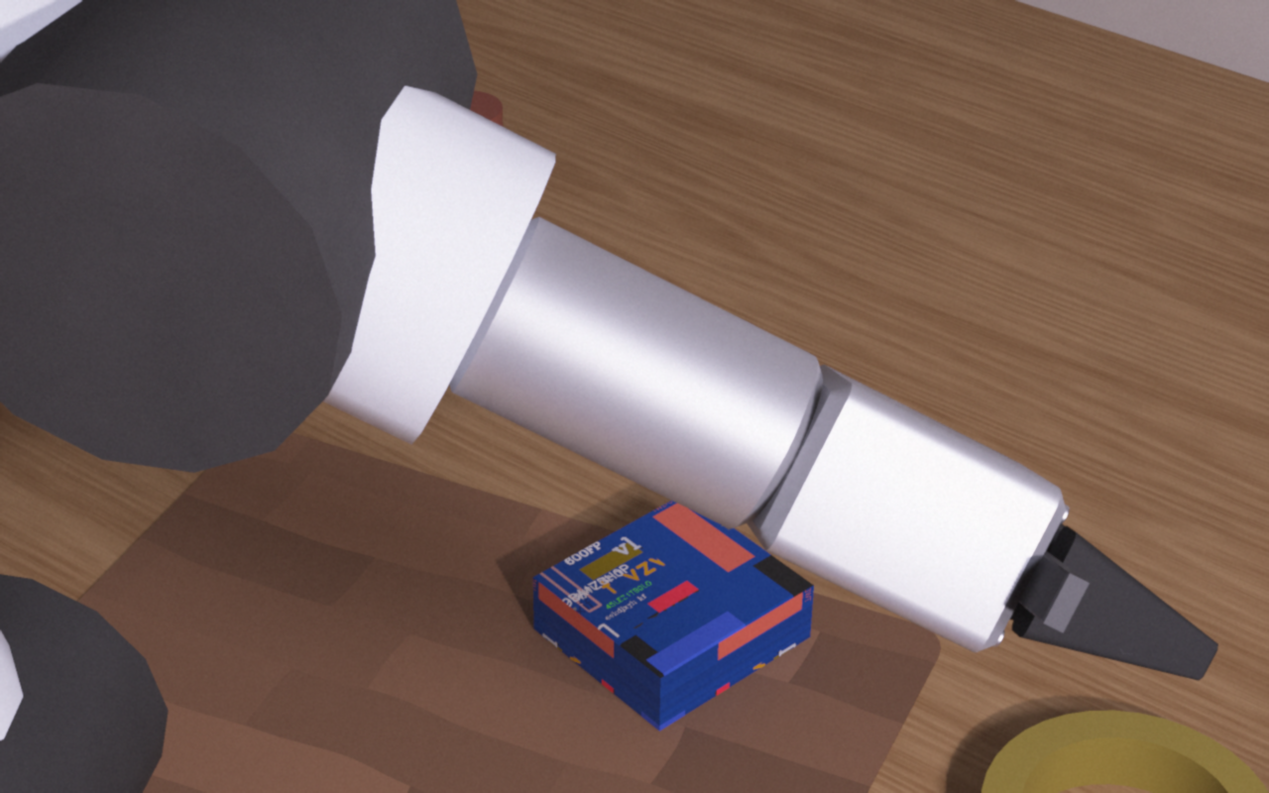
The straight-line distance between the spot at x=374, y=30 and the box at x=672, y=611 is 40.8 cm.
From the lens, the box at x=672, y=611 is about 89.0 cm away.
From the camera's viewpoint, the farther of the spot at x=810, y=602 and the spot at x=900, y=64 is the spot at x=900, y=64.
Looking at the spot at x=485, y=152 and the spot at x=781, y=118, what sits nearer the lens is the spot at x=485, y=152.
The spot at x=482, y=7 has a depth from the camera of 134.5 cm.
